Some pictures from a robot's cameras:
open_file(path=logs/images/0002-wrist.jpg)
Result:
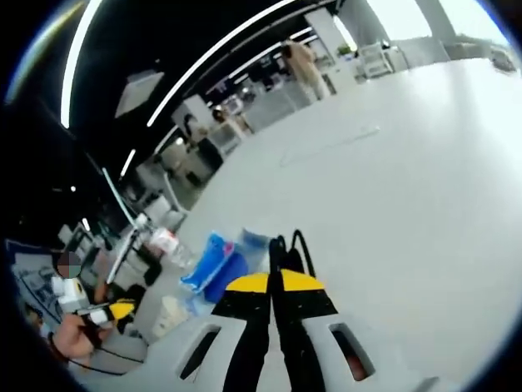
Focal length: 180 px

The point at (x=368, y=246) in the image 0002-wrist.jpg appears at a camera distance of 0.189 m.
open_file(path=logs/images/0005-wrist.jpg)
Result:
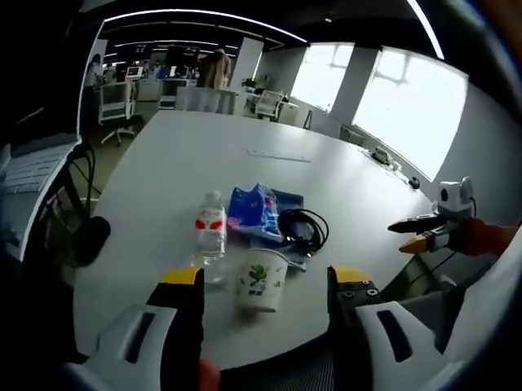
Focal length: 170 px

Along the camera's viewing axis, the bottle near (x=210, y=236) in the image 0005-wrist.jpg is 0.239 m out.
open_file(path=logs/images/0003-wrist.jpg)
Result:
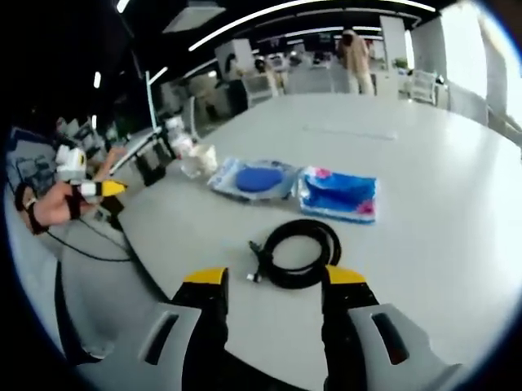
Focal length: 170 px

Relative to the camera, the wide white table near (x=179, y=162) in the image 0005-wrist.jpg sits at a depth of 0.445 m.
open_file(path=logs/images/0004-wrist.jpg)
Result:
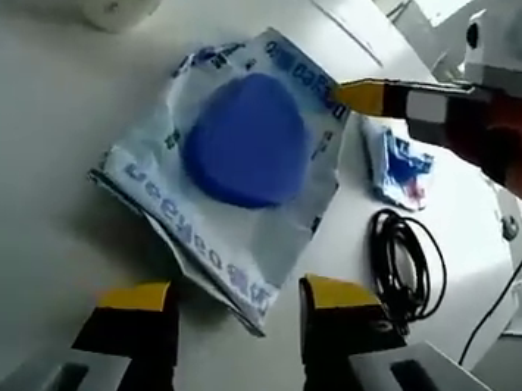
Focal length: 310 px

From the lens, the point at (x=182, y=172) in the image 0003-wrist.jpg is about 0.507 m away.
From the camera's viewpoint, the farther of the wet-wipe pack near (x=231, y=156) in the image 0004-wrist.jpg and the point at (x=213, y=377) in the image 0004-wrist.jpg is the wet-wipe pack near (x=231, y=156) in the image 0004-wrist.jpg.
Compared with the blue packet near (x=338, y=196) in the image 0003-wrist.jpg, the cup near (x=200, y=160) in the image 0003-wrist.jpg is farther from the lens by 0.105 m.
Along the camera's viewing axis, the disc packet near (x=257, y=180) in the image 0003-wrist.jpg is 0.360 m out.
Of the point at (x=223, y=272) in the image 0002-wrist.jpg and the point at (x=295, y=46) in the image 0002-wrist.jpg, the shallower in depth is the point at (x=223, y=272) in the image 0002-wrist.jpg.
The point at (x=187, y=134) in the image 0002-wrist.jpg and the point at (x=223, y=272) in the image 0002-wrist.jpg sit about 3.944 m from each other.
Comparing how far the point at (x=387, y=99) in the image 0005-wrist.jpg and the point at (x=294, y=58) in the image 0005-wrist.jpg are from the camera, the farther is the point at (x=294, y=58) in the image 0005-wrist.jpg.
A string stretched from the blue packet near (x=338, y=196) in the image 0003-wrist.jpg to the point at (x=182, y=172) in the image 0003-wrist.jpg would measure 0.465 m.
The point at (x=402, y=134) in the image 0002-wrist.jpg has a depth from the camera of 0.278 m.
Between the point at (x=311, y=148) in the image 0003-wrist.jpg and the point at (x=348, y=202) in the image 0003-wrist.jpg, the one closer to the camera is the point at (x=348, y=202) in the image 0003-wrist.jpg.
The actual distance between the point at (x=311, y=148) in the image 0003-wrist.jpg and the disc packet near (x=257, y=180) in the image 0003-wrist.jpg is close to 0.175 m.
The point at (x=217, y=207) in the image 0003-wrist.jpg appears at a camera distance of 0.341 m.
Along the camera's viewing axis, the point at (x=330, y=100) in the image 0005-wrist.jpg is 3.074 m out.
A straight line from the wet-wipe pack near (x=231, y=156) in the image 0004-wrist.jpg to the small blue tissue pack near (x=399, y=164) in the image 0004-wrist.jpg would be 0.222 m long.
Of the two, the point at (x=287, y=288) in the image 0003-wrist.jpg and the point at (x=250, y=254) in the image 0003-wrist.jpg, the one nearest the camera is the point at (x=287, y=288) in the image 0003-wrist.jpg.
